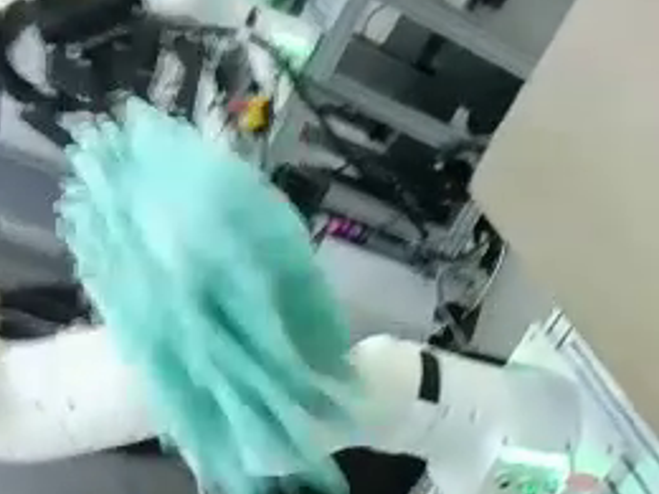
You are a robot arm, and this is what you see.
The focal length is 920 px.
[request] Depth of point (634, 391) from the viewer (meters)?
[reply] Roughly 0.678 m.
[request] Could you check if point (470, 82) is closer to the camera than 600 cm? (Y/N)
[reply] Y.
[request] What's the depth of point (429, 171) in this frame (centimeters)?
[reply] Roughly 259.2 cm.
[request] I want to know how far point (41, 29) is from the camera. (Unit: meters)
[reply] Roughly 0.542 m.
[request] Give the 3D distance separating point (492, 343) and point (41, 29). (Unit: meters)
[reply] Roughly 2.122 m.
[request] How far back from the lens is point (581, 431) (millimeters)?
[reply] Roughly 908 mm.
